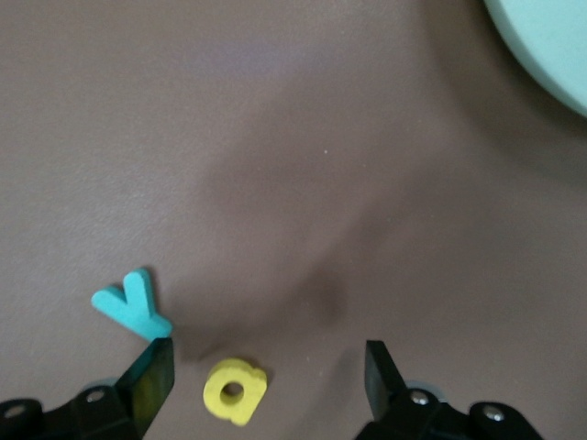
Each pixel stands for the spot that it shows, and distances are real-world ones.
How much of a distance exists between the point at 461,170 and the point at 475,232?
1.15 inches

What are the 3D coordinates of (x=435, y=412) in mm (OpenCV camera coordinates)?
(40, 55, 101)

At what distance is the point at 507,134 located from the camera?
15.8 cm

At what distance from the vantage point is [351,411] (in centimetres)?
16.8

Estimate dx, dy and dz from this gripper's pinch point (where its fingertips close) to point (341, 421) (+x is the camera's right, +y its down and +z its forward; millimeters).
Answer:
(33, 36, 5)

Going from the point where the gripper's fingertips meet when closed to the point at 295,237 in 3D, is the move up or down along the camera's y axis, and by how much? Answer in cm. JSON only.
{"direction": "up", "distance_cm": 5.2}

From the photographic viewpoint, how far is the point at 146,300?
15.0 centimetres

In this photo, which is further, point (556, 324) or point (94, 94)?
point (556, 324)

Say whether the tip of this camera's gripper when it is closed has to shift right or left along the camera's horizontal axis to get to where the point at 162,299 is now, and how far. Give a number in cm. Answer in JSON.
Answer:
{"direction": "left", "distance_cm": 4.8}

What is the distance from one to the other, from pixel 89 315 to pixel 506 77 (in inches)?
8.37

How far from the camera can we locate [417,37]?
0.497 ft

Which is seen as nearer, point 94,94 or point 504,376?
point 94,94

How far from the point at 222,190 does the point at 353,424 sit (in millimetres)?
127

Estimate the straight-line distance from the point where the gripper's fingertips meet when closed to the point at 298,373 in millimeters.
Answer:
16

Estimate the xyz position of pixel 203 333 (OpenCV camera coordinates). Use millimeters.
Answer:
(-42, 51, 160)

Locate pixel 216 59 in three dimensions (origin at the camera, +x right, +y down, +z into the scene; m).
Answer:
(-0.033, -0.068, 0.148)

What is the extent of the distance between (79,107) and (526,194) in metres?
0.20

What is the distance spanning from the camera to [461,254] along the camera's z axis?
16.4 cm

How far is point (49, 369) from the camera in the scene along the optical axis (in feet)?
0.52

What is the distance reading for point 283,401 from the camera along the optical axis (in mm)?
166

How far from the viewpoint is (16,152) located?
5.78 inches

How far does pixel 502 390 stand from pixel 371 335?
73 millimetres

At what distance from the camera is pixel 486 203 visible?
162 mm

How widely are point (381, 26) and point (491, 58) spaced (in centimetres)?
5.1
